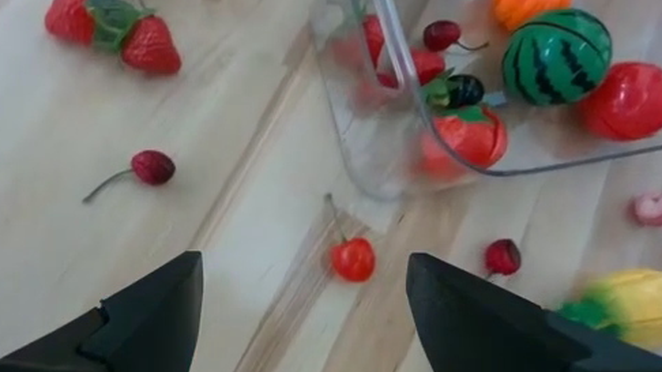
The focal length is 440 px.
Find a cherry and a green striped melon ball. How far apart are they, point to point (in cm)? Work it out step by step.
Cherry: at (443, 33), depth ~ 29.6 cm
Green striped melon ball: at (557, 53), depth ~ 26.9 cm
Difference in the image plane ~ 6.4 cm
Depth difference = 29.6 - 26.9 = 2.7 cm
Total distance = sqrt(difference in the image plane**2 + depth difference**2) = sqrt(6.4**2 + 2.7**2) = 6.9 cm
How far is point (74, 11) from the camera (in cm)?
23.5
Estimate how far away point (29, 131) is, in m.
0.244
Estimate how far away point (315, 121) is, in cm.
28.1
